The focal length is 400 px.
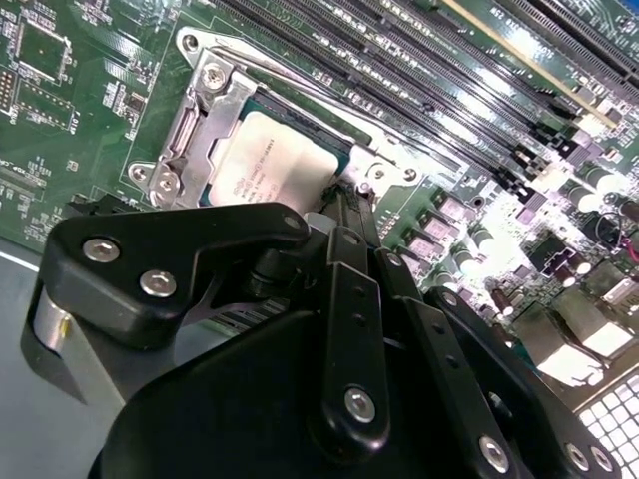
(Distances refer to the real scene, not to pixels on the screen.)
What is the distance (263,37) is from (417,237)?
0.319ft

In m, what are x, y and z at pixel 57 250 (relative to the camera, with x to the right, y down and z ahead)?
(-0.046, 0.003, 0.070)

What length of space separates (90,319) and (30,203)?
0.134m

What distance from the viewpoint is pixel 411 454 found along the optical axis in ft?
0.226

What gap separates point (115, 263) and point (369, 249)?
3.10 inches

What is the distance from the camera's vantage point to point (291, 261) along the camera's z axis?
0.111m

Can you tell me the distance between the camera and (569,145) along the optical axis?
137 millimetres

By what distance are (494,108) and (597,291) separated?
0.317 ft

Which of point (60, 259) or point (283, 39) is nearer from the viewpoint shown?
point (60, 259)

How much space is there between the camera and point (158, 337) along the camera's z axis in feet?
0.238

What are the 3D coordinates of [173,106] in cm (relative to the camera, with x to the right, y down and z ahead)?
(-5.5, -4.9, 14.9)

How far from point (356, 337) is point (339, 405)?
0.018 meters

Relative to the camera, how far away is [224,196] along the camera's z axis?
6.22 inches

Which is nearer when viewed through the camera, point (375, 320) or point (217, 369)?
point (217, 369)

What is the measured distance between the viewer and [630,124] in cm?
14.9

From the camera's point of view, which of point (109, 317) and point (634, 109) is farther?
point (634, 109)

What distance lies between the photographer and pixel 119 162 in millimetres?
161

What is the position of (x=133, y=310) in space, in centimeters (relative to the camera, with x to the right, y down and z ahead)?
(-3.2, 1.3, 6.8)

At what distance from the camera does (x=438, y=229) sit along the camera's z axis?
165 millimetres

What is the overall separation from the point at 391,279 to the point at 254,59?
0.090 meters

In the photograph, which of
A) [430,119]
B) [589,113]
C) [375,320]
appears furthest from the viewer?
[430,119]

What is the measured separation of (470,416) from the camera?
0.072 meters

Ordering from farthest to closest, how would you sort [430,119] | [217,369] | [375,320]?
1. [430,119]
2. [375,320]
3. [217,369]
